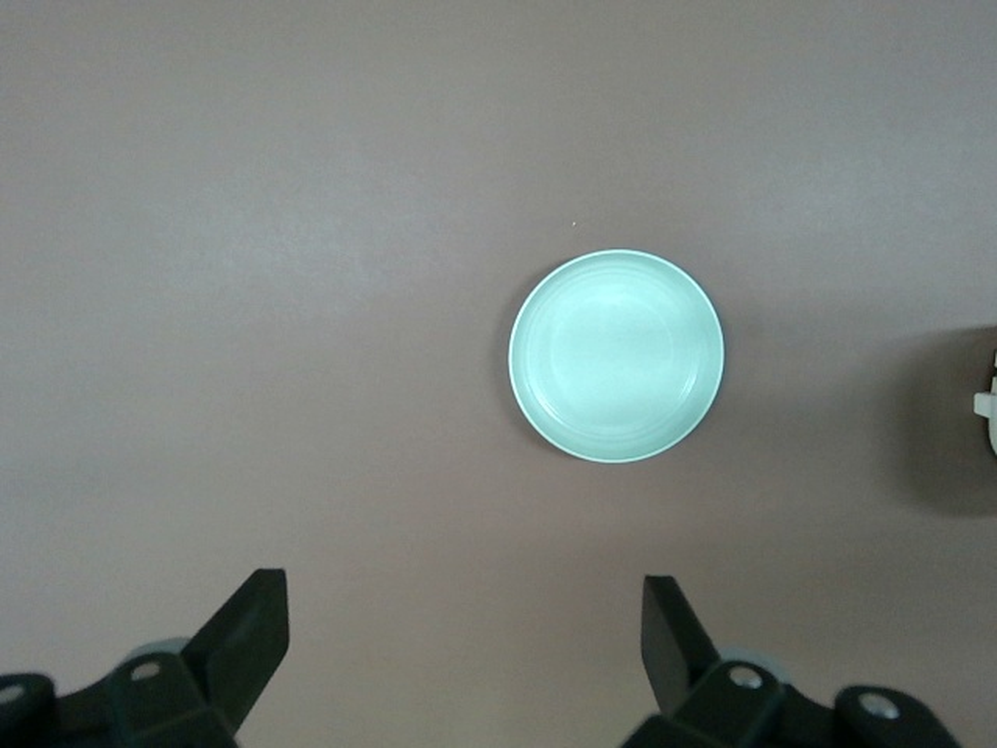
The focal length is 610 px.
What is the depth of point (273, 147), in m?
0.527
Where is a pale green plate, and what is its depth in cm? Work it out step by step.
Position in the image: (617, 338)
Edge pixels: (510, 356), (723, 356)
Size in pixels = 723 - 510 = 213 px
Real size ≈ 18.4 cm
Depth = focal length · real size / size in pixels = 610 · 18.4 / 213 = 52.7 cm
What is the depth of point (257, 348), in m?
0.553
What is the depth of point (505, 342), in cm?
54.7
